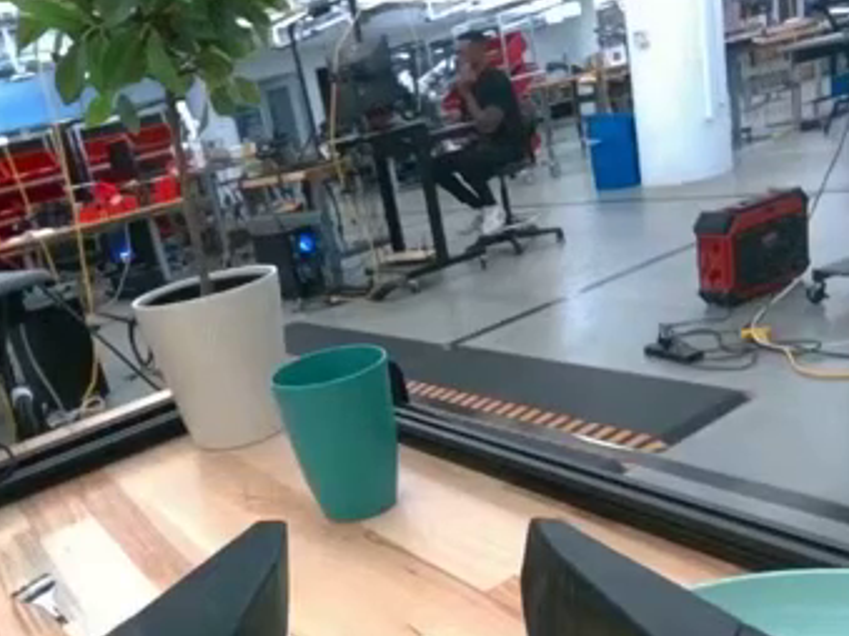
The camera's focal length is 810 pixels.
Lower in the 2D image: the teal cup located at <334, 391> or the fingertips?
The fingertips.

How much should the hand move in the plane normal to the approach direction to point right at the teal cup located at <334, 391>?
Left 1.0 cm and down 10.5 cm.

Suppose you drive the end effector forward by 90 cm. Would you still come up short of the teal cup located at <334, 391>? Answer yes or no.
No.

